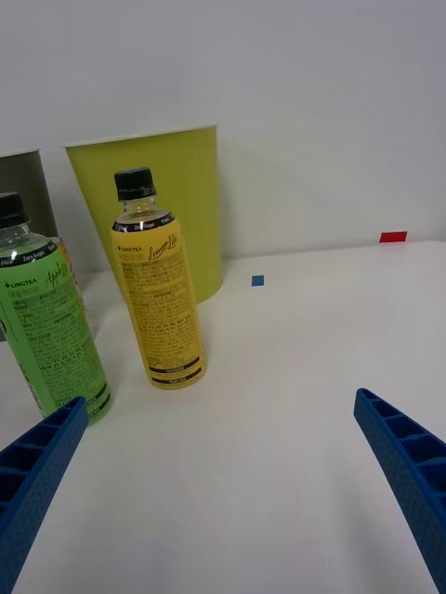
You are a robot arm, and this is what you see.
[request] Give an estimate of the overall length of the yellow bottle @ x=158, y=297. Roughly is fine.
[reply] About 21 cm.
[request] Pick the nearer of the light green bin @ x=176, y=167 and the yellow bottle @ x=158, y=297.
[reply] The yellow bottle.
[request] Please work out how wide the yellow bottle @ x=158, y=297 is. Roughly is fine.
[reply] About 6 cm.
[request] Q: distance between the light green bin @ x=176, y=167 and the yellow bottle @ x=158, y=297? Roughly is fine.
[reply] About 19 cm.
